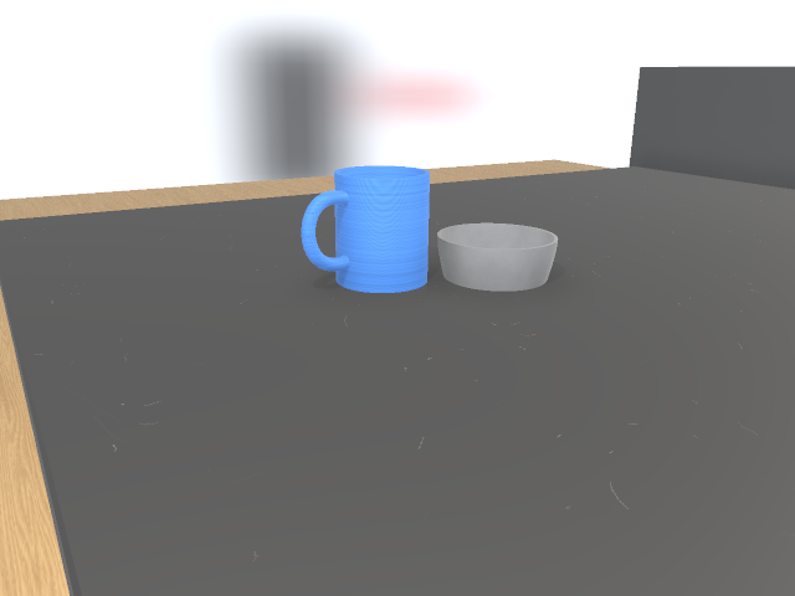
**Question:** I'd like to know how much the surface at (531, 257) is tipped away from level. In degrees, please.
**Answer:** About 83 degrees

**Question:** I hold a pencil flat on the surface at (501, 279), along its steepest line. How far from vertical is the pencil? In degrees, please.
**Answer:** About 13 degrees

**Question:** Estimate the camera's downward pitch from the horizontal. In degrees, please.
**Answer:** About 18 degrees

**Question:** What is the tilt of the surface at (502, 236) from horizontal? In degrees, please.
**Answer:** About 82 degrees

